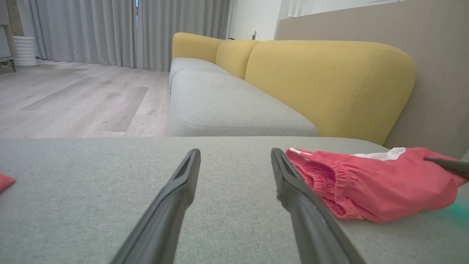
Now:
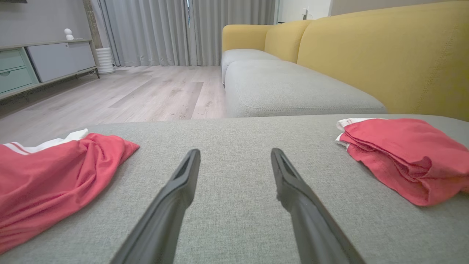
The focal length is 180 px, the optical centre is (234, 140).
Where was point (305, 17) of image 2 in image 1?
[253, 37]
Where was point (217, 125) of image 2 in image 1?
[139, 148]
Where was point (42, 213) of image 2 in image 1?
out of view
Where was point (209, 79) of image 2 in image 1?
[155, 85]
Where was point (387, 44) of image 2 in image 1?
[319, 73]
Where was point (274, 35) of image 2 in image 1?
[224, 49]
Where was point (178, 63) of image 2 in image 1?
[122, 64]
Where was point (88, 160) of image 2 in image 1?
out of view
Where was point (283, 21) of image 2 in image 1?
[233, 37]
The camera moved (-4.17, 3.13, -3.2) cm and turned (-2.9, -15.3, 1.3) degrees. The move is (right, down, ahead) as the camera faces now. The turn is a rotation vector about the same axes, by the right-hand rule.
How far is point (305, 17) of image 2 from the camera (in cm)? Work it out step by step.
Same point in image 1: (253, 37)
Lens distortion: small
With the camera's turn undone = (253, 37) rotated by (2.9, 15.3, -1.3) degrees = (303, 16)
Disparity in x = 303 − 305 = -2 px, too small to triangulate
Depth ≈ 199.3 cm
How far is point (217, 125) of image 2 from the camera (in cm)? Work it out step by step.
Same point in image 1: (139, 148)
Lens distortion: small
With the camera's turn undone = (139, 148) rotated by (2.9, 15.3, -1.3) degrees = (194, 140)
Disparity in x = 194 − 217 = -23 px
Pixels from centre = 194 − 234 = -40 px
Depth = (focal length × move right − pixels from centre × move ahead) / disparity = (180 × (-4.17) − (-40) × (-3.2)) / (-23) = (-750.6 − 128) / (-23) = -878.6 / (-23) = 38.2 cm
